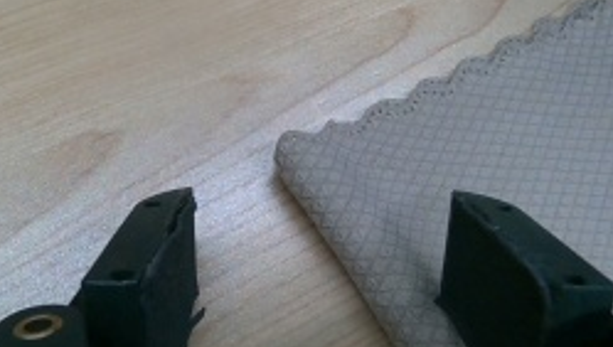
The cloth at [582, 151] has a depth from the camera of 134 millimeters.
Of the point at [414, 70] and the point at [466, 318], the lower depth value goes to the point at [466, 318].
From the look of it, the point at [183, 237] is 83 millimeters from the camera.
Between the point at [153, 205] and the point at [20, 1], the greater distance from the camera belongs to the point at [20, 1].
